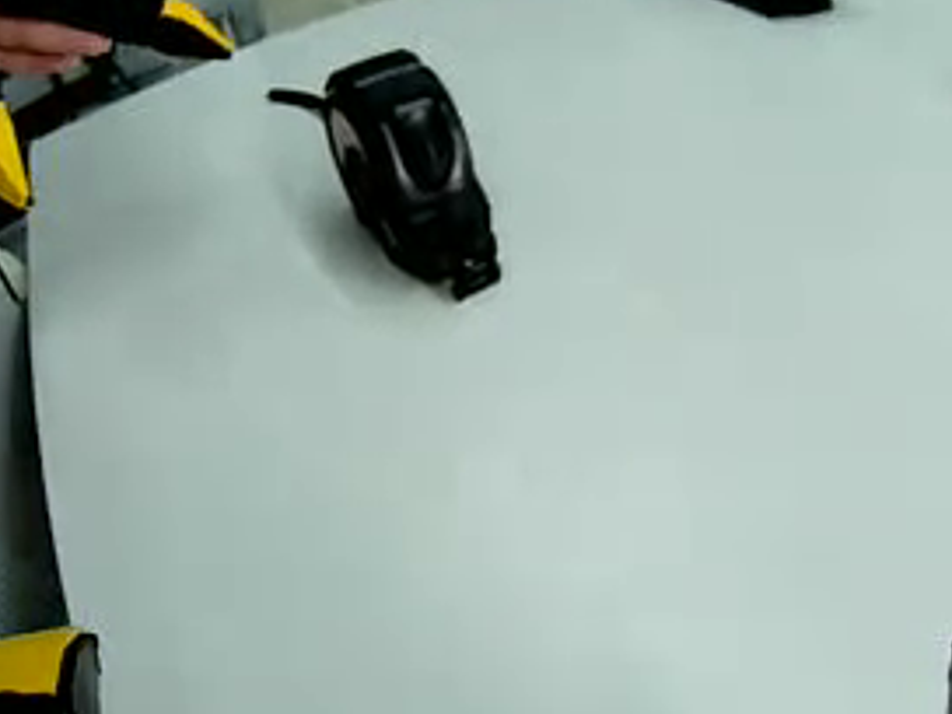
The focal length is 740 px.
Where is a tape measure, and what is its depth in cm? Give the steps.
Location: (418, 169)
Endpoints: (341, 68), (493, 282)
Size in pixels = √((493 - 341)² + (282 - 68)²) = 262 px
Real size ≈ 11.4 cm
Depth = focal length · real size / size in pixels = 740 · 11.4 / 262 = 32.2 cm
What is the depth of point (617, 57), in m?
0.478
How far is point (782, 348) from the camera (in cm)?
27.1
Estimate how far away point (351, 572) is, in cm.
21.3
